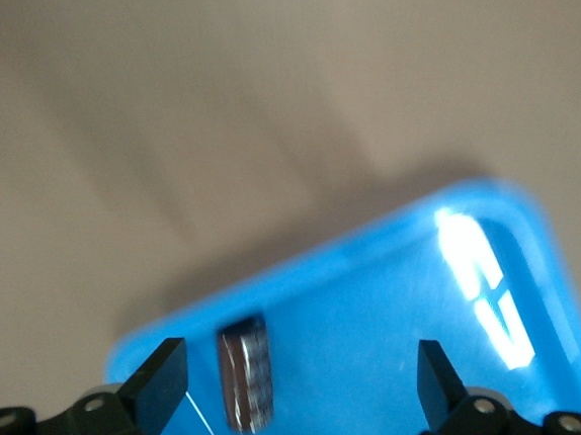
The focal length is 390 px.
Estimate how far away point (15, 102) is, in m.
0.23
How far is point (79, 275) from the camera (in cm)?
25.1
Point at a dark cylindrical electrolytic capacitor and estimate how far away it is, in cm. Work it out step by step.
Location: (245, 373)
Opposite edges: (221, 377), (271, 372)
Apparent size = √((271 − 221)² + (377 − 372)²) = 50 px
Real size ≈ 3.0 cm
Depth = focal length × real size / apparent size = 390 × 3.0 / 50 = 23.4 cm
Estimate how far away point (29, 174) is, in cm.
23.9
